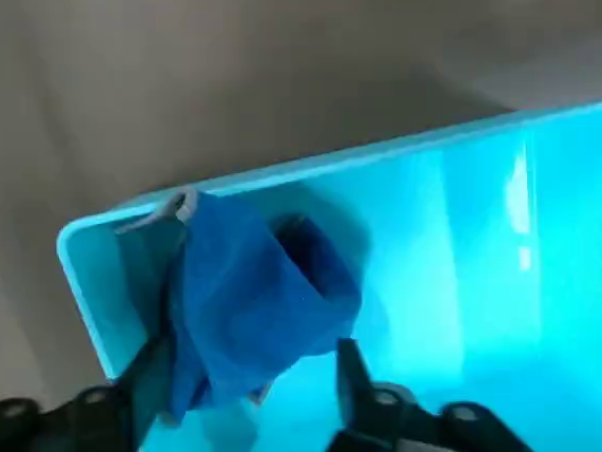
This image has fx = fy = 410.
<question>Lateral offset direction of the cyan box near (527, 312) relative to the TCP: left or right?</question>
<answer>Right</answer>
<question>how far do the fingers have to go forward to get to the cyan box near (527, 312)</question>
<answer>18.0cm</answer>
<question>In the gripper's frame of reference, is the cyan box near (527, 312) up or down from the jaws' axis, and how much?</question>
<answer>Down 4.7cm</answer>
